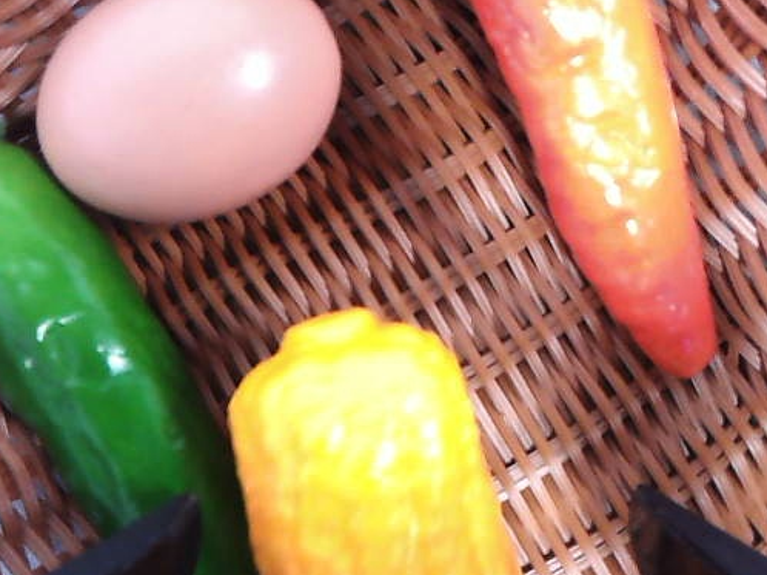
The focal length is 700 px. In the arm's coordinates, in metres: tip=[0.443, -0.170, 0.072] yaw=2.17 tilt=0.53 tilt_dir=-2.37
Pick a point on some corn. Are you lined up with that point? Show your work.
Corn: at (384, 515)
Going straight down, the gripper lands at: (423, 508)
Error right in the image ~ -0.004 m
Error up in the image ~ 0.001 m
Image right, in the arm's axes = (cos(yaw), sin(yaw)) = (cos(2.17), sin(2.17)) = (-0.564, 0.826)
Image up, in the arm's axes = (-sin(yaw), cos(yaw)) = (-0.826, -0.564)
Move = error right * image right + error up * image up = -0.004 * (-0.564, 0.826) + 0.001 * (-0.826, -0.564) = (0.001, -0.004) m
Goal = tip + move = (0.443, -0.170) + (0.001, -0.004) = (0.444, -0.174) m
Length of the move = sqrt(0.001**2 + (-0.004)**2) = 0.004 m
Lined up (within 0.02 m)? 0.004 < 0.02, so yes
